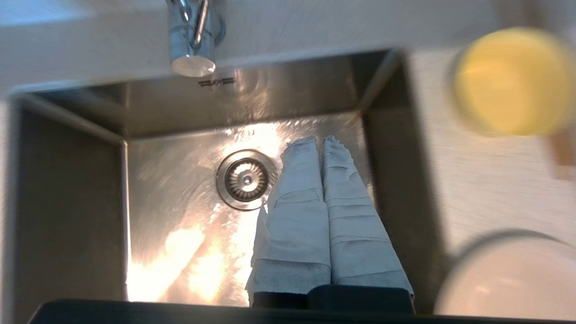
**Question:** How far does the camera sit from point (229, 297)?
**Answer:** As far as I can tell, point (229, 297) is 516 mm from the camera.

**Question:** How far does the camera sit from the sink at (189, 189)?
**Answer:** As far as I can tell, the sink at (189, 189) is 548 mm from the camera.

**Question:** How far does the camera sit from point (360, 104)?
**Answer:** As far as I can tell, point (360, 104) is 513 mm from the camera.

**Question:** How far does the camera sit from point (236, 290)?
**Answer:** As far as I can tell, point (236, 290) is 518 mm from the camera.

